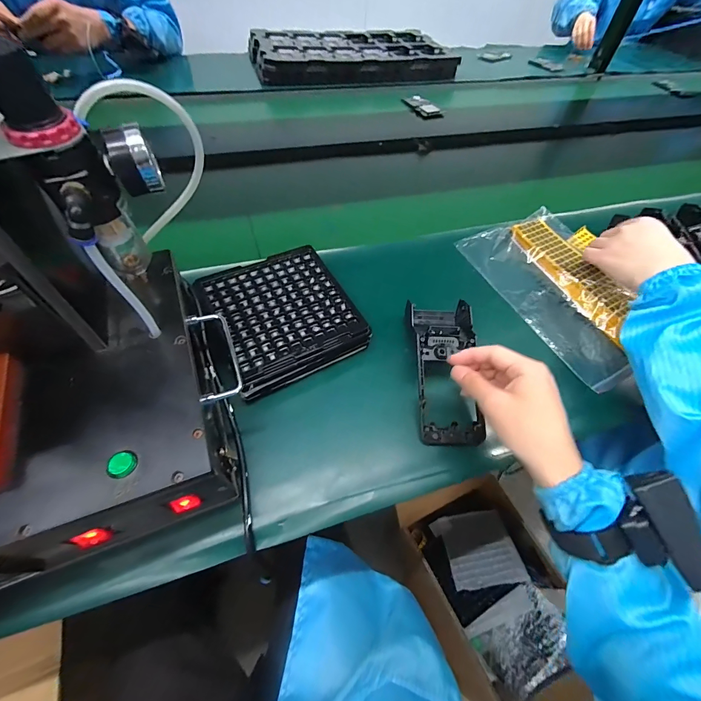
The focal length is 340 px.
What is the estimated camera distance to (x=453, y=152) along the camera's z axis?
80.4 centimetres

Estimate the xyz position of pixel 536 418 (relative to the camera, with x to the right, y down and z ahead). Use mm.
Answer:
(149, 54, 272)

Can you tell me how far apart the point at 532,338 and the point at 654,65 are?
1.868m

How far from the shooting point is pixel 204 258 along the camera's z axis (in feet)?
1.520

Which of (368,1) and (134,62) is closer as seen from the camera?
(134,62)

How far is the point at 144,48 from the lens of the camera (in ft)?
2.913

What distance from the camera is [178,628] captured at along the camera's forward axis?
0.457m

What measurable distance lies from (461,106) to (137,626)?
1416mm

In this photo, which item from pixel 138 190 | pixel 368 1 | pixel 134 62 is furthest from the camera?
pixel 368 1

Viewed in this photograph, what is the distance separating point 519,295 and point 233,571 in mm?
586

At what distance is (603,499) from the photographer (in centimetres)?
24.2

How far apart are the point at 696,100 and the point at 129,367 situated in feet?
5.967

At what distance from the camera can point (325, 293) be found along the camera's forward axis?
0.425 m

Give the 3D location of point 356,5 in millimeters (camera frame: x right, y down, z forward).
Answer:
(37, -1997, 1972)

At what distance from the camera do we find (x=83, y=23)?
0.766 m

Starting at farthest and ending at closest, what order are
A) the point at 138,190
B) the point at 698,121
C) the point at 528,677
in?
the point at 698,121
the point at 528,677
the point at 138,190

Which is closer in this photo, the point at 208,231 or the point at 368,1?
the point at 208,231

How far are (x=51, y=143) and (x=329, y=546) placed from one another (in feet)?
1.841

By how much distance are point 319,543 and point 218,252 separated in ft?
1.531

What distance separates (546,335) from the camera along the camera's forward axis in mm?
464

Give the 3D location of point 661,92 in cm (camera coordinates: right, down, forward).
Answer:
(104.7, -86.7, 114.6)

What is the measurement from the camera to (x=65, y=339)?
282 millimetres

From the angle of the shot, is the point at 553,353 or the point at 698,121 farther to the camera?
the point at 698,121
